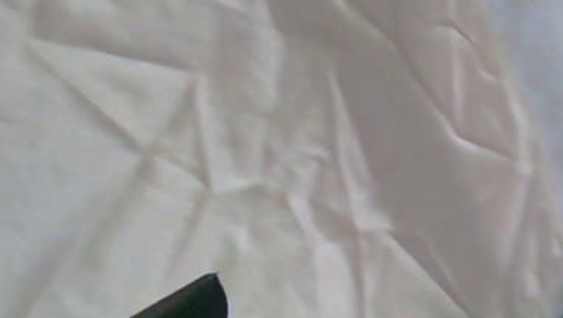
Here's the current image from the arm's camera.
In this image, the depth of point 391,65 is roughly 42.1 cm.
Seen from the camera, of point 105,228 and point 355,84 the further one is point 355,84.
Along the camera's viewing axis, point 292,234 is 35.3 cm out.
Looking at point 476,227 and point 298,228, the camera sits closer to point 298,228.
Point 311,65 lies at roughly 37.9 cm from the camera.
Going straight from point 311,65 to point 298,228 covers 9.6 cm.
